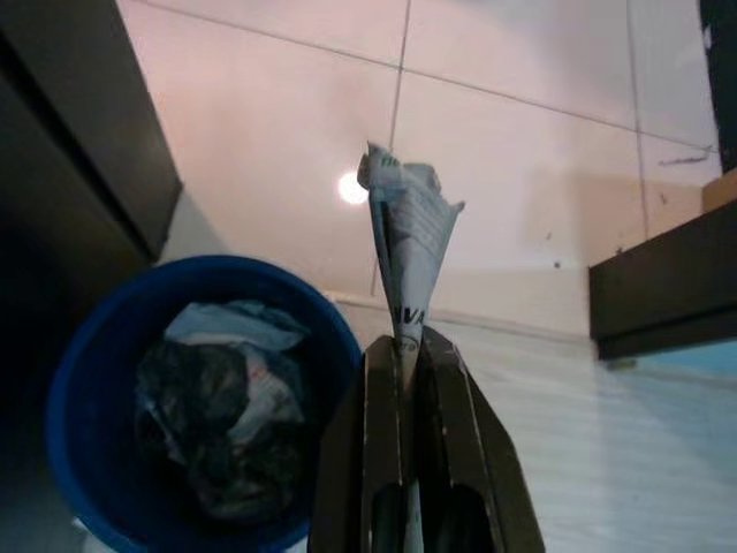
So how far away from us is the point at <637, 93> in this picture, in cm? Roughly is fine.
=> about 118 cm
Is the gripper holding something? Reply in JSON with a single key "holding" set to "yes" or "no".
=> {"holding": "yes"}
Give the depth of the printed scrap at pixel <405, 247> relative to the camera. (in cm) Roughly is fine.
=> about 10 cm
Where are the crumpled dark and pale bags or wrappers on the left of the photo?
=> They are inside the blue bucket.
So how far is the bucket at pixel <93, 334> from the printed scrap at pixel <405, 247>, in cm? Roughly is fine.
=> about 47 cm
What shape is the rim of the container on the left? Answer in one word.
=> Round
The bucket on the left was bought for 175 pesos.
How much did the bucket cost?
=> 175 pesos
